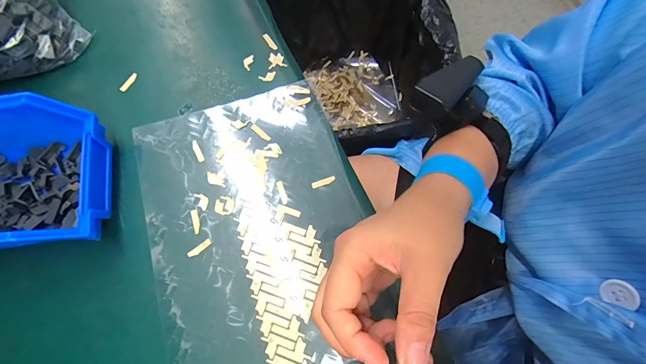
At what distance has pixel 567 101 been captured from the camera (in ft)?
0.78

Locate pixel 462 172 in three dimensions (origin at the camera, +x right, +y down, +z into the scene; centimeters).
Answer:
(9.6, -0.7, 21.9)

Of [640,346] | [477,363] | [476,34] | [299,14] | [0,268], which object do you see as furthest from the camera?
[476,34]

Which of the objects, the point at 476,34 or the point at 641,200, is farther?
the point at 476,34

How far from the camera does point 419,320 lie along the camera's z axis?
0.16m

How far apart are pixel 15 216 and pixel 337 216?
0.27 m

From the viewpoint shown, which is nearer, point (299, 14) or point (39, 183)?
point (39, 183)

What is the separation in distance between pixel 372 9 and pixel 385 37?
0.236 feet

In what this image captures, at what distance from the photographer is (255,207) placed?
285mm

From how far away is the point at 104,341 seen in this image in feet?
0.83

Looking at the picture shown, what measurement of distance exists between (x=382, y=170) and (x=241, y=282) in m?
0.22

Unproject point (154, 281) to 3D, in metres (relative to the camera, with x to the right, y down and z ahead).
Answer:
(-0.141, 0.083, 0.266)

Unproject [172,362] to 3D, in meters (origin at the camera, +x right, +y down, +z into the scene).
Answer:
(-0.118, 0.142, 0.251)

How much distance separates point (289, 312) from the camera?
0.26 metres

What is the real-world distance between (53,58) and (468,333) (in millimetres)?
503

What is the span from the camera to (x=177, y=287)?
26.5 centimetres

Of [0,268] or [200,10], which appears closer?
[0,268]

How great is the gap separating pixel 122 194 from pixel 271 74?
0.587 ft

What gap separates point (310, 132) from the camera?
30.1cm

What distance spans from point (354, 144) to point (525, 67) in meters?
0.25

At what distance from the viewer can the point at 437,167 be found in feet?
0.74

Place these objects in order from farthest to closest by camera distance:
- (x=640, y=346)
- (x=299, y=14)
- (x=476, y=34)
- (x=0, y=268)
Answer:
(x=476, y=34) → (x=299, y=14) → (x=0, y=268) → (x=640, y=346)

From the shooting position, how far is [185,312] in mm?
260
